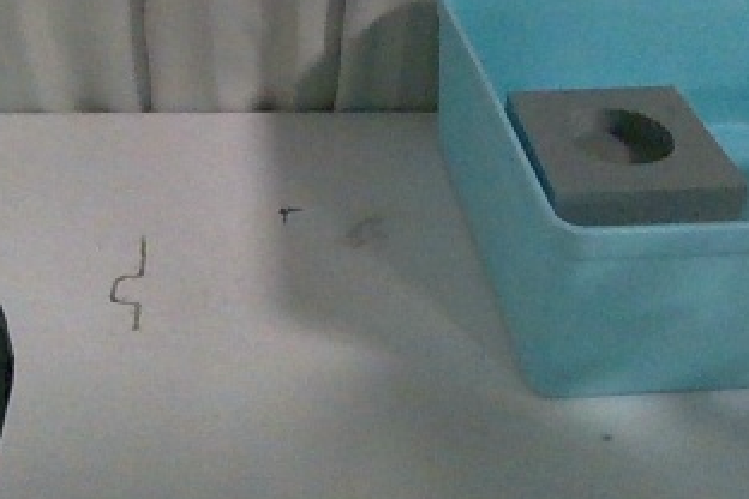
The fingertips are 26.4 cm off the tabletop.
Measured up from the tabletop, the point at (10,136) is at 0.0 cm.
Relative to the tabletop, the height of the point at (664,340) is 4.0 cm.
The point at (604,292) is 7.1 cm above the tabletop.
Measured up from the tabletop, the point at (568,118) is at 8.3 cm.
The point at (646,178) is 8.4 cm above the tabletop.
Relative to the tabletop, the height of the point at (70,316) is 0.0 cm.
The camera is 33.7 cm above the tabletop.
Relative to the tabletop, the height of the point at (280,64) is 3.5 cm.
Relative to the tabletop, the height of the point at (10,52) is 4.8 cm.
